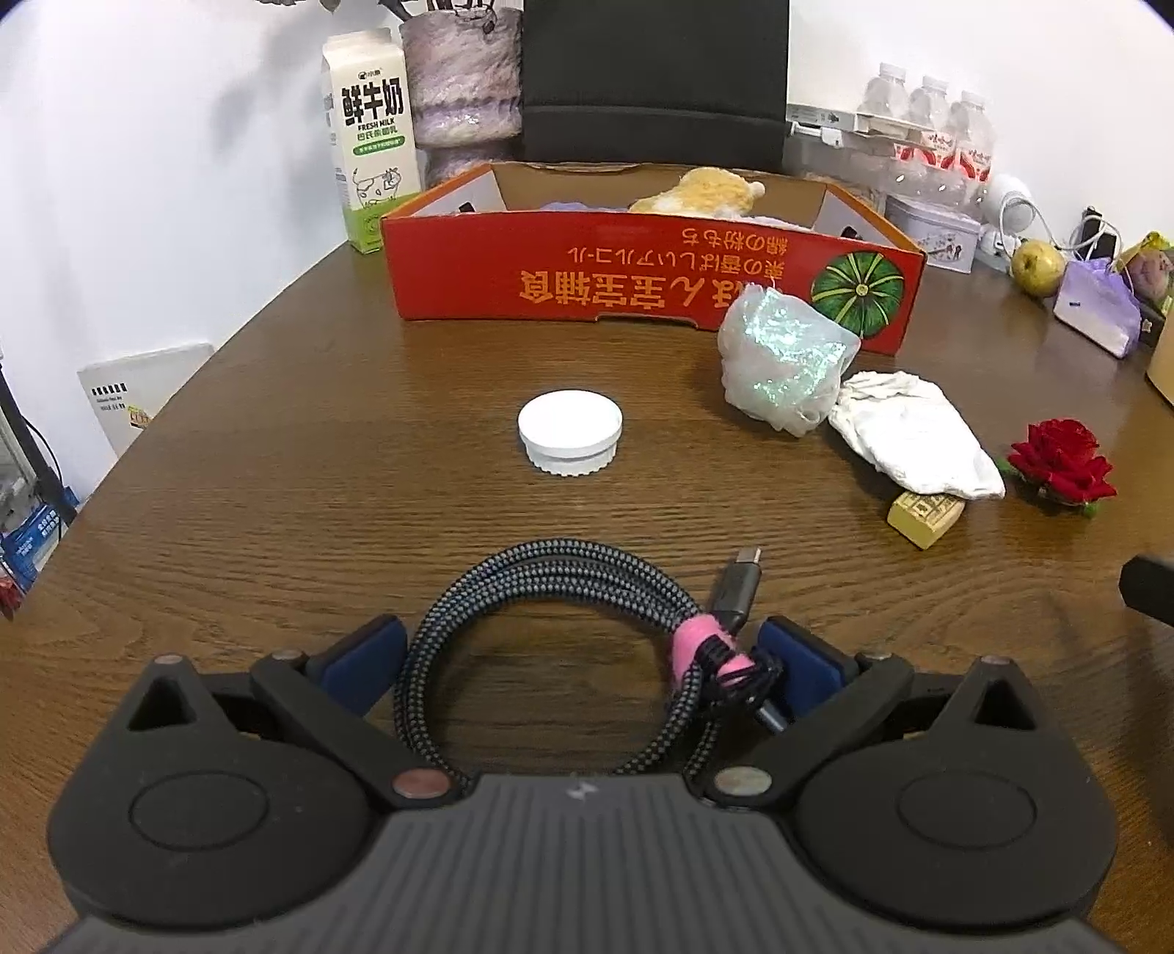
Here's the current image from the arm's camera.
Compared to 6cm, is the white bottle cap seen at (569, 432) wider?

no

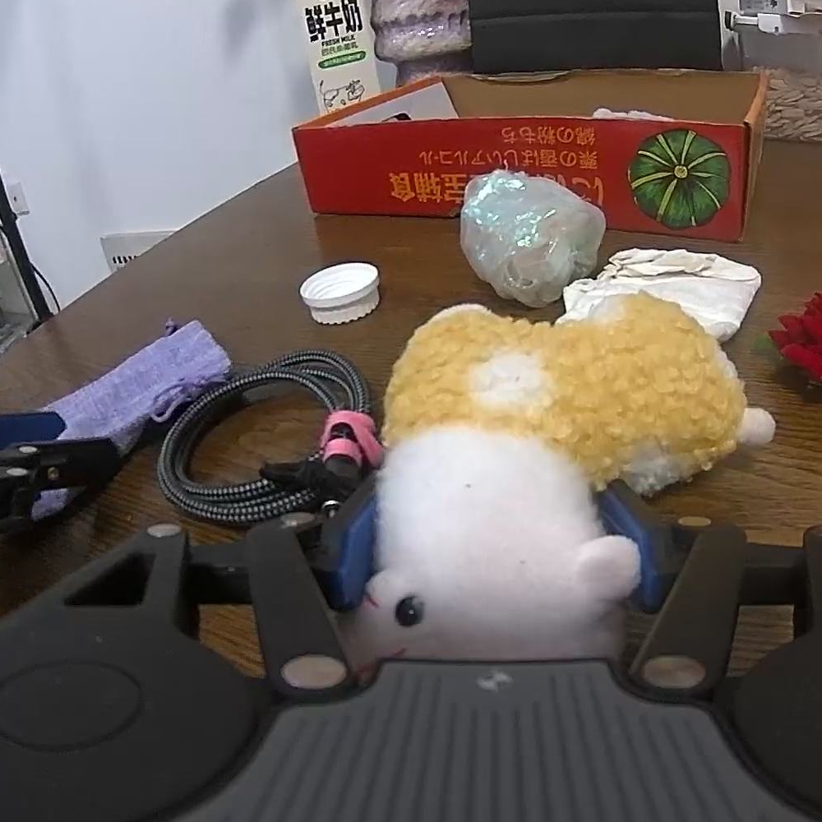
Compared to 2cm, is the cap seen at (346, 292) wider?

yes

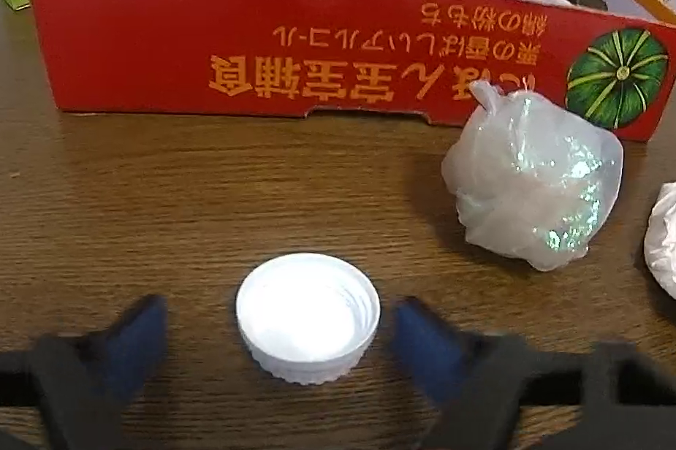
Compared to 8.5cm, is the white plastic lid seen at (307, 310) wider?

no

